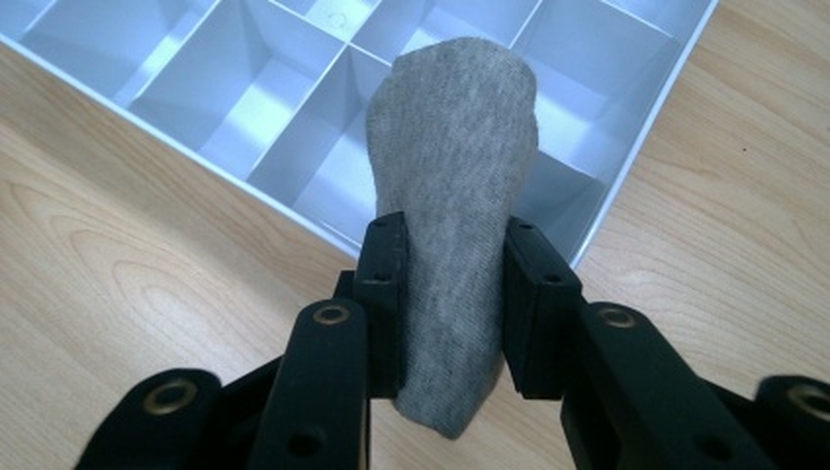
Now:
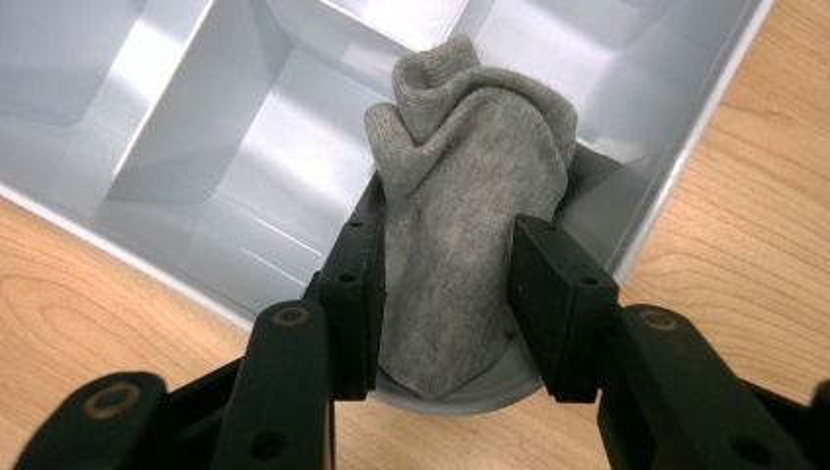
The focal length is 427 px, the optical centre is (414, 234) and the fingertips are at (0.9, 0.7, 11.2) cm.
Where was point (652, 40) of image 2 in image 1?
[613, 112]
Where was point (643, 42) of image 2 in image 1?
[607, 116]
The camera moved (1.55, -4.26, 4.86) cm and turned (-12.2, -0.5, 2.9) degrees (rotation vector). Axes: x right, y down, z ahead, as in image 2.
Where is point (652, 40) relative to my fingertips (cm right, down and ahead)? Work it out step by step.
In image 1: (613, 112)
Lens distortion: small
With the camera's turn undone = (613, 112) rotated by (12.2, 0.5, -2.9) degrees = (627, -7)
Disparity in y = -7 - 40 = -47 px
Pixels from centre = -7 - 234 = -241 px
Depth = (focal length * move down - pixels from centre * move ahead) / disparity = (427 * (-4.26) - (-241) * 4.86) / (-47) = (-1819.02 - (-1171.26)) / (-47) = -647.76 / (-47) = 13.8 cm
Right of the camera ~ 7.8 cm
Down from the camera ~ -6.4 cm
From the fingertips = (right, down, depth) - fingertips = (7.8, -6.4, 13.8) - (0.9, 0.7, 11.2) = (6.9, -7.1, 2.6) cm
Is that point where the fingertips would close? no
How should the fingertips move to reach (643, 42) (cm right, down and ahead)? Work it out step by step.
In image 1: (607, 116)
Lens distortion: small
With the camera's turn undone = (607, 116) rotated by (12.2, 0.5, -2.9) degrees = (620, -2)
Disparity in y = -2 - 42 = -44 px
Pixels from centre = -2 - 234 = -236 px
Depth = (focal length * move down - pixels from centre * move ahead) / disparity = (427 * (-4.26) - (-236) * 4.86) / (-44) = (-1819.02 - (-1146.96)) / (-44) = -672.06 / (-44) = 15.3 cm
Right of the camera = (x - centre x) * depth / focal length = (643 - 414) * 15.3 / 427 = 8.2 cm
Down from the camera = (y - centre y) * depth / focal length = (42 - 234) * 15.3 / 427 = -6.9 cm
From the fingertips = (right, down, depth) - fingertips = (8.2, -6.9, 15.3) - (0.9, 0.7, 11.2) = (7.3, -7.6, 4.1) cm
Is that point where the fingertips would close? no
